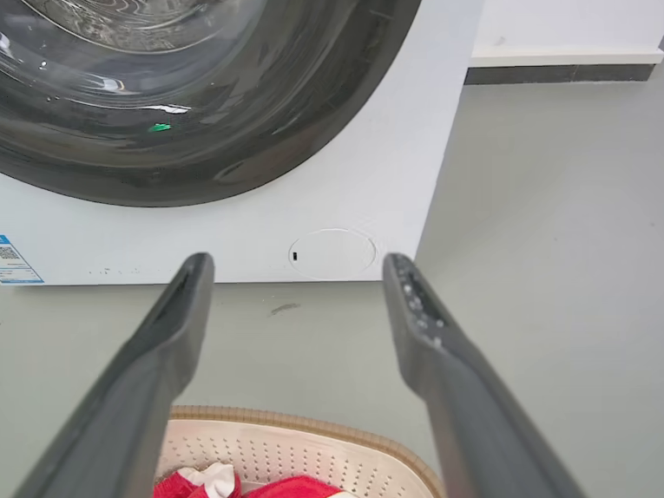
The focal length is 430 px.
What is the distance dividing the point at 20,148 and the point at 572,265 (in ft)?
2.485

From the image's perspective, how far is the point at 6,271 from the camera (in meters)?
0.586

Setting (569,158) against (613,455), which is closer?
(613,455)

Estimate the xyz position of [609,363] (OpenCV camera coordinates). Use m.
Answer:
(0.361, 0.149, 0.590)

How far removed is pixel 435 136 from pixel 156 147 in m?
0.277

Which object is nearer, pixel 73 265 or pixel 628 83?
pixel 73 265

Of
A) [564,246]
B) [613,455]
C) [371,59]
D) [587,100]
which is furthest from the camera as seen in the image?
[587,100]

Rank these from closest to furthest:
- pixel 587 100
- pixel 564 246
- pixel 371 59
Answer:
1. pixel 371 59
2. pixel 564 246
3. pixel 587 100

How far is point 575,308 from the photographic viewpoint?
0.648 metres

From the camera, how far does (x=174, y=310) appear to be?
0.283 feet

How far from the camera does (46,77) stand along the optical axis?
1.184 ft

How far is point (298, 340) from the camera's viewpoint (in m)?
0.606

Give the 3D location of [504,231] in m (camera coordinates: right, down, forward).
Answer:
(0.289, -0.031, 0.751)

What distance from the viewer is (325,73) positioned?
33.3 cm

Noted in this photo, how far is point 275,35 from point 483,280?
497 mm

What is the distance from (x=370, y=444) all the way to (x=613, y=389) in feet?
1.227

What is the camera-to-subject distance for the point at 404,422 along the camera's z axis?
20.94 inches

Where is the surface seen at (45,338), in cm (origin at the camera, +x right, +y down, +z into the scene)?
(-42.7, 13.4, 59.4)

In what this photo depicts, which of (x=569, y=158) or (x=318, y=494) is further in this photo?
(x=569, y=158)

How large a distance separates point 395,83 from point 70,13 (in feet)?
1.001

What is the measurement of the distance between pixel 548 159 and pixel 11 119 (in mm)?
891

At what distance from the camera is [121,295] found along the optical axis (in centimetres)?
64.6

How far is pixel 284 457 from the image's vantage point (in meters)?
0.421
